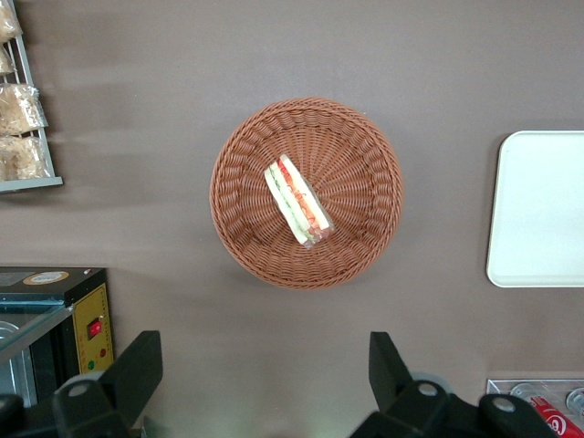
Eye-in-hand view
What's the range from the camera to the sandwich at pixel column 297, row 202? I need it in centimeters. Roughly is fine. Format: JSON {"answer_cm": 50}
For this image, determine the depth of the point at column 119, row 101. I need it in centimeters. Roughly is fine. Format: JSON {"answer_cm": 57}
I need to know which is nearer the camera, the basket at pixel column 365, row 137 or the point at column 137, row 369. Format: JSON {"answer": "point at column 137, row 369"}
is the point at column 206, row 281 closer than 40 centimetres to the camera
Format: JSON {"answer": false}
